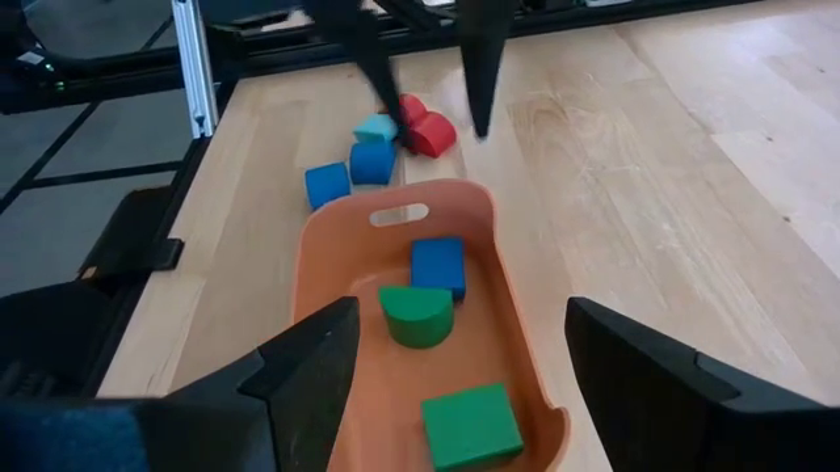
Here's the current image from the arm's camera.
The green half-round block at column 415, row 307 — how wide is it in reality?
about 1.4 inches

Tell me the distance between the camera and the light blue block at column 377, row 130.
about 13.5 inches

Compare the depth of the green half-round block at column 415, row 307 and the red block at column 433, row 131. Which is farther?
the red block

Measured side to side, is the red block at column 433, row 131 larger than 3 inches?
no

